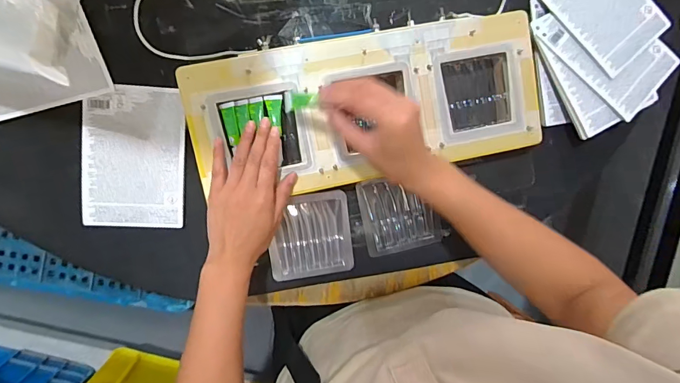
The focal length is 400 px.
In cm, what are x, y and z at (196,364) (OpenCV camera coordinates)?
(-14.0, 16.9, 39.5)

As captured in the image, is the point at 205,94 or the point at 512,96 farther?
the point at 512,96

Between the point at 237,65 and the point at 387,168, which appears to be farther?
the point at 237,65

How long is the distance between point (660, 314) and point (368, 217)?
0.31m

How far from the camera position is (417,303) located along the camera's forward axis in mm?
500

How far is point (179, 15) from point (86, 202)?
24.8 centimetres

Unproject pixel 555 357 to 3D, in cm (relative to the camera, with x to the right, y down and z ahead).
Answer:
(14.1, 10.8, 26.3)

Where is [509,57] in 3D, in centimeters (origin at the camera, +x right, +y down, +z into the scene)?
(21.1, -16.6, 49.4)

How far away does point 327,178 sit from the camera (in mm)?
485

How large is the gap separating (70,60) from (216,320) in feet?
1.09

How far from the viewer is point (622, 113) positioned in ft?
1.71

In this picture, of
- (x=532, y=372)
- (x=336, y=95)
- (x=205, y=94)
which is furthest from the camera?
(x=205, y=94)

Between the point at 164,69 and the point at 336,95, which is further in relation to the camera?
the point at 164,69

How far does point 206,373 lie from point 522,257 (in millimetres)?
331

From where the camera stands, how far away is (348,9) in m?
0.50

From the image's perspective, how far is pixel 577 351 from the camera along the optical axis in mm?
257

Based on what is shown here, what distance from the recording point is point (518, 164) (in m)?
0.56

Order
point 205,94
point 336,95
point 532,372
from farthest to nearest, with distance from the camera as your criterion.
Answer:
point 205,94 → point 336,95 → point 532,372

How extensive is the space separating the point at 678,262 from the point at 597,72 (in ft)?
1.12

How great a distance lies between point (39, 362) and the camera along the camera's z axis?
0.66 metres

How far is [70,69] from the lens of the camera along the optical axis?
45.5cm

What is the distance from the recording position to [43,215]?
1.579ft

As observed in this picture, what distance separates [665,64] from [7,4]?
723mm
